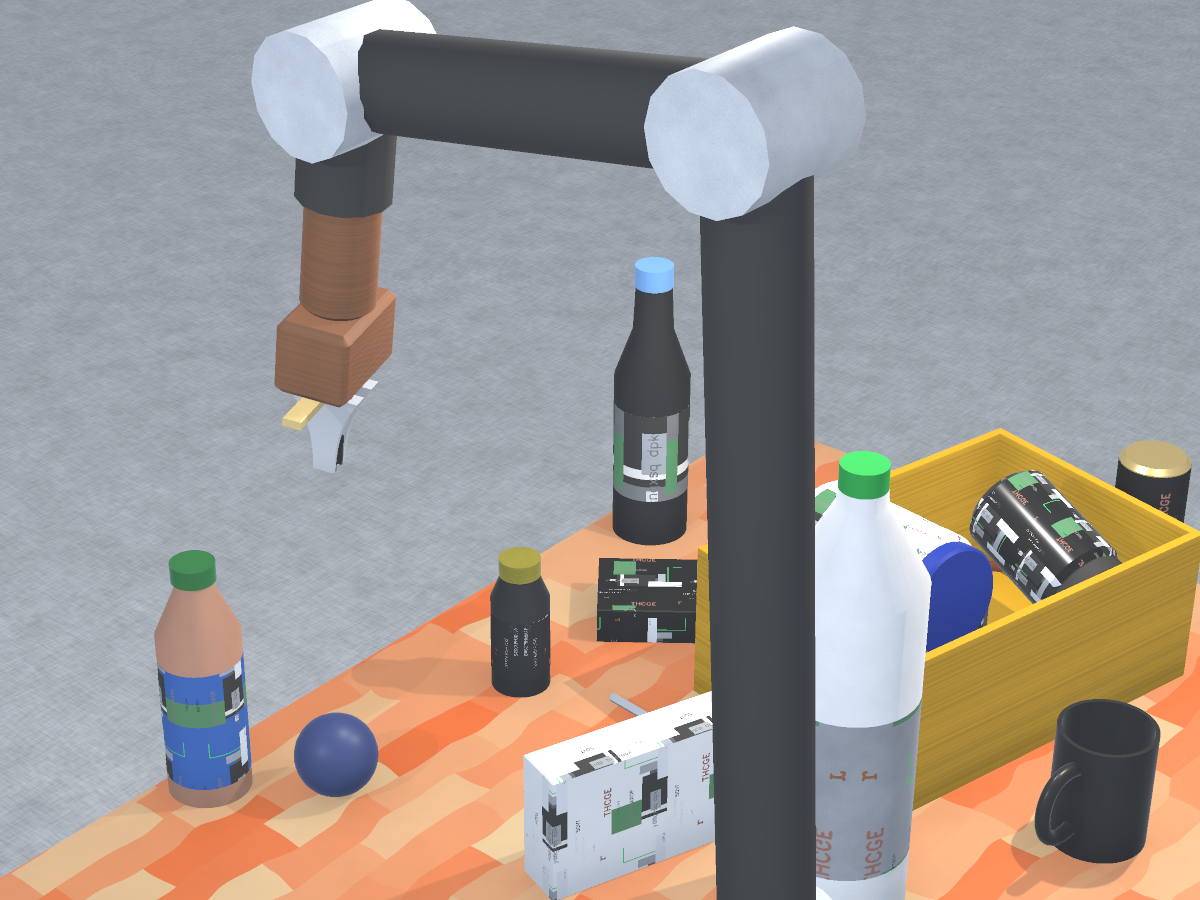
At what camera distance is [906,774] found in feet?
4.905

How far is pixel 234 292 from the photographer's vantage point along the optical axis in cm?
397.4

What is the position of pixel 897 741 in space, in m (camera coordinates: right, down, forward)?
(0.179, 0.176, 1.473)

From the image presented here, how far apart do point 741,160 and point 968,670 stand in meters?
0.611

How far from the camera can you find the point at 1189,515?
3355mm

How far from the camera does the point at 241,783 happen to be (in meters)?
1.646

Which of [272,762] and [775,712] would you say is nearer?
[775,712]

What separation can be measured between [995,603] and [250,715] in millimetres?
1287

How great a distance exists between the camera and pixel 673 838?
158.9cm

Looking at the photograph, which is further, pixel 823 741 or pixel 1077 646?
pixel 1077 646

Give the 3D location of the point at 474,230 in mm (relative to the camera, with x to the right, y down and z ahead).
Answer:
(-216, -378, 4204)

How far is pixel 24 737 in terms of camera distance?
2.874m

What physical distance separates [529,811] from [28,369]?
92.47 inches

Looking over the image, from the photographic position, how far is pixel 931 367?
3.751m

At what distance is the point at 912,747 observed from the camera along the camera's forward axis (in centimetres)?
149.1

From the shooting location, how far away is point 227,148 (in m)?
4.533

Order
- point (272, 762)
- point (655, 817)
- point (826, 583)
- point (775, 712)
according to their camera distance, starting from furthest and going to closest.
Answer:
point (272, 762) → point (655, 817) → point (826, 583) → point (775, 712)

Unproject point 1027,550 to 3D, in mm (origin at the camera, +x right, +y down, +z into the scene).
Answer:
(303, 71, 1732)

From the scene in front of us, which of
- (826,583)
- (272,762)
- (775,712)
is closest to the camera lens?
(775,712)

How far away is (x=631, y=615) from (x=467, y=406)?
183.7 cm

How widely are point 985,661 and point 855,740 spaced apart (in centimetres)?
19.8

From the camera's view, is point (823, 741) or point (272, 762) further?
point (272, 762)

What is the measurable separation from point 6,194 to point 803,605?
334.6 cm
